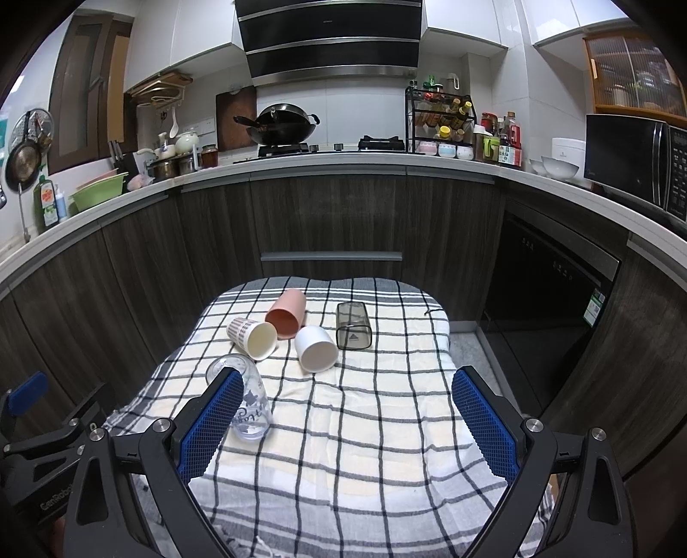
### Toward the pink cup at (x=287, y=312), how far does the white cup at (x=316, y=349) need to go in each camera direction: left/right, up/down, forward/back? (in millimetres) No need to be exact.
left: 68 millimetres, then up: 54 millimetres, then forward: 91 millimetres

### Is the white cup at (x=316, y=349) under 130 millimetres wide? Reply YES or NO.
YES

